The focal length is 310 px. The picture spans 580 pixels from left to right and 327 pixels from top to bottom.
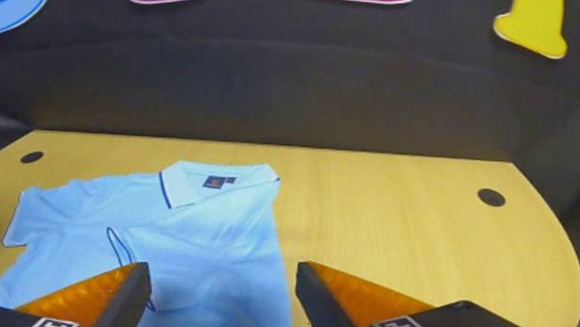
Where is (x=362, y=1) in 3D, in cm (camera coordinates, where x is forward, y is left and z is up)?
(33.8, -11.0, 23.6)

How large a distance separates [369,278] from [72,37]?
588 millimetres

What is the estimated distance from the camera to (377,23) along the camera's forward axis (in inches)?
14.35

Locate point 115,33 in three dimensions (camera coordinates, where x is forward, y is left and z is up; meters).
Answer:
(0.358, 0.254, 0.226)

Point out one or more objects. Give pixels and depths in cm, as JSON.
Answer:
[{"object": "trimmed sleeve hem", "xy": [120, 251], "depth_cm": 30.3}, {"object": "shirt", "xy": [201, 255], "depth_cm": 33.2}, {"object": "spread sleeve", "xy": [35, 208], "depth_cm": 34.4}, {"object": "table", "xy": [418, 227], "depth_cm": 41.7}]

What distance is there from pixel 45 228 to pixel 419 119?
63.6cm

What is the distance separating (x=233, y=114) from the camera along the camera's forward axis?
0.498m

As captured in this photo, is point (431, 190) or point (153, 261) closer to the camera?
point (153, 261)

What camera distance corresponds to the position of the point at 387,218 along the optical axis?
17.05 inches

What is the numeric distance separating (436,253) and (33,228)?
0.578m

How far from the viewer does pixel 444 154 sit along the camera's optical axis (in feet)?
1.882

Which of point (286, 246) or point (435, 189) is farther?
point (435, 189)

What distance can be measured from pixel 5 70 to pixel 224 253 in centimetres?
56.3

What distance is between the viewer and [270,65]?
421 millimetres

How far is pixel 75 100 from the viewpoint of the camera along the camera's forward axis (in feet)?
1.507

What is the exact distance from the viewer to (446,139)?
54.4cm

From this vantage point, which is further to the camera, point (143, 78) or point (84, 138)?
point (84, 138)

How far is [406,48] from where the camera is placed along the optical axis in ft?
1.296
